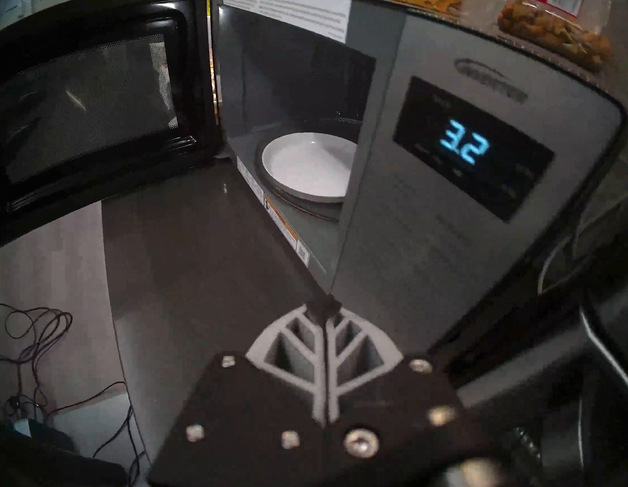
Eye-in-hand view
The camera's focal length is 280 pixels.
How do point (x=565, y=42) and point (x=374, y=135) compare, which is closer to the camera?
Point (x=374, y=135) is nearer the lens.
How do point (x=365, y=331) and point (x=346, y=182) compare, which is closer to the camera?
Point (x=365, y=331) is nearer the lens.
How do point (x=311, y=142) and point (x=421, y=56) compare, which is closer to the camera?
Point (x=421, y=56) is nearer the lens.
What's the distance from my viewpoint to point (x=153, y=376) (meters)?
0.264 m from the camera.
